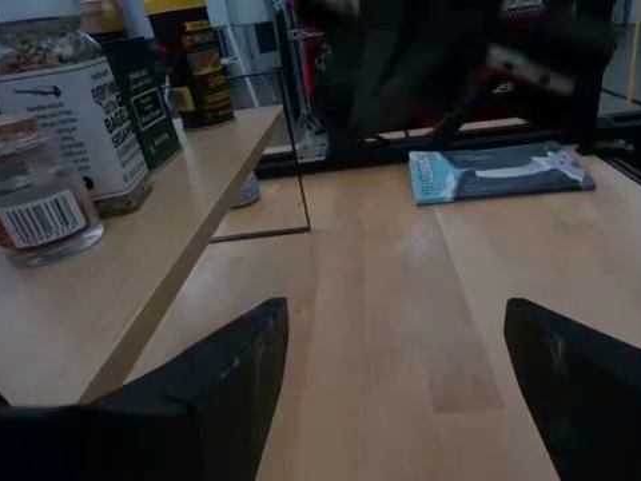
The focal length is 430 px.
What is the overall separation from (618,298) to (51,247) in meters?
0.38

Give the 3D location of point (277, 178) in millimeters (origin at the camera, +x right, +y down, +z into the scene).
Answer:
(-67, -99, 701)

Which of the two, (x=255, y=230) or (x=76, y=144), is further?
(x=255, y=230)

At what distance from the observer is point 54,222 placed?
0.20 meters

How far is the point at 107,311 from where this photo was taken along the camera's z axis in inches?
6.24

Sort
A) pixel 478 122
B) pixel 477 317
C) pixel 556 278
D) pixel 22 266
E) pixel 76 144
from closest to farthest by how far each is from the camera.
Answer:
pixel 22 266, pixel 76 144, pixel 477 317, pixel 556 278, pixel 478 122

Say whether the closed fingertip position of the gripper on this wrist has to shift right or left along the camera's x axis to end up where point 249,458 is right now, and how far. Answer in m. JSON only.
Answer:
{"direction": "left", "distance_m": 0.034}

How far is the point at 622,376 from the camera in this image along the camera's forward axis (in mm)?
62

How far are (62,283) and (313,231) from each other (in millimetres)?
347

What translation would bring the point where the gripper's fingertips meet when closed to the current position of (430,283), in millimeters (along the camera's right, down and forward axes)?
(79, 19, 274)

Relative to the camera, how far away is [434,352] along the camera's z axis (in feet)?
1.01

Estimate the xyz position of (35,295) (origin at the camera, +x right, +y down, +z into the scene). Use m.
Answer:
(-0.110, 0.022, 0.178)

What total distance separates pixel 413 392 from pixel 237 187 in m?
0.17

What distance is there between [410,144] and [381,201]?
0.523 ft

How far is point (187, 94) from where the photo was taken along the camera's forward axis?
0.39 meters

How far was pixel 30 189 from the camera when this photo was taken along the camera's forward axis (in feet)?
0.63

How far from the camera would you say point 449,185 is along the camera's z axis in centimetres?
55.0

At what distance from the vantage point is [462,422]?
0.828ft

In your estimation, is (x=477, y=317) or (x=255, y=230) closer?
(x=477, y=317)

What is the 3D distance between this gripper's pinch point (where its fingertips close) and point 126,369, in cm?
9.2

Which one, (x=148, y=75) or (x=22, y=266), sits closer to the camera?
(x=22, y=266)

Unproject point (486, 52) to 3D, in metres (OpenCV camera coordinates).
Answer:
(0.089, -0.101, 0.224)

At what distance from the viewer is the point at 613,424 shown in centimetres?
6.4

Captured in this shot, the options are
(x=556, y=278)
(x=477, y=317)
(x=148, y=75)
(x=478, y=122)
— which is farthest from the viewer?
(x=478, y=122)

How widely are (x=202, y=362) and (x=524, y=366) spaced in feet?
0.22

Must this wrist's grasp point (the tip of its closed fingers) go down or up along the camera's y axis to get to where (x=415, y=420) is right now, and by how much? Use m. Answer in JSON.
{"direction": "down", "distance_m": 0.091}

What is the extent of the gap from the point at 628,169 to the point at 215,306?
52.9cm
